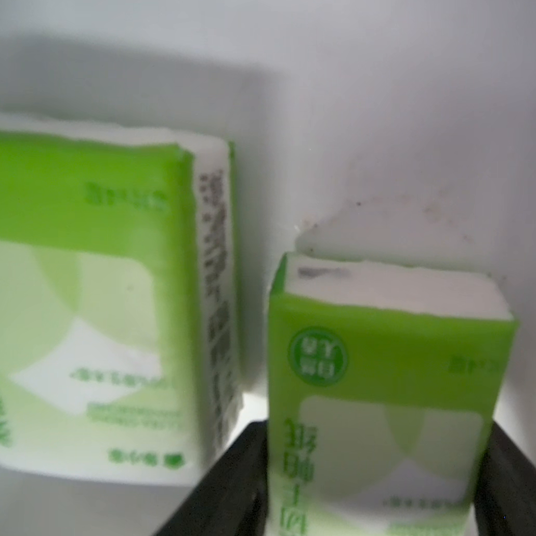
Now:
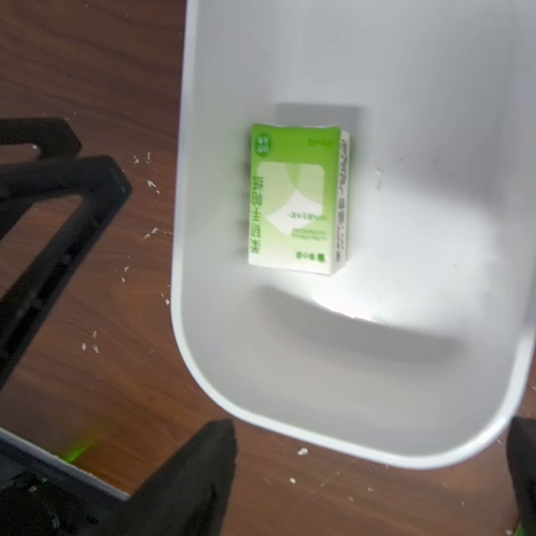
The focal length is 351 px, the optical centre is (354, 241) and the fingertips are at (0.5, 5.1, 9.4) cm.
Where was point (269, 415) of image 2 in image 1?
out of view
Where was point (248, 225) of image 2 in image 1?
out of view
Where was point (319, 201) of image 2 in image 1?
[149, 345]
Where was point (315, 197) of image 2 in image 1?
[135, 335]
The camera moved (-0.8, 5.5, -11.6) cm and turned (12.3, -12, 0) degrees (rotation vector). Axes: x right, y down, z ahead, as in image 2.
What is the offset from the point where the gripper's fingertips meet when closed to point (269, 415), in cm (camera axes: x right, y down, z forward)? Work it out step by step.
Same point in image 1: out of view, so can't triangulate
Depth: about 16.7 cm
Right of the camera: about -4.1 cm
Down from the camera: about 7.7 cm
From the fingertips = (right, down, depth) - fingertips = (-4.1, 7.7, 16.7) - (0.5, 5.1, 9.4) = (-4.6, 2.6, 7.3) cm
Would the fingertips close on that exact spot? no
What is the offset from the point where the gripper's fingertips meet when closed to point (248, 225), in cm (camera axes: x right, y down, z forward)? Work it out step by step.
Same point in image 1: out of view, so can't triangulate
Depth: about 21.1 cm
Right of the camera = (x - centre x) * depth / focal length = (248 - 354) * 21.1 / 351 = -6.4 cm
Down from the camera = (y - centre y) * depth / focal length = (225 - 241) * 21.1 / 351 = -1.0 cm
From the fingertips = (right, down, depth) - fingertips = (-6.4, -1.0, 21.1) - (0.5, 5.1, 9.4) = (-6.9, -6.1, 11.7) cm
Would the fingertips close on that exact spot? no
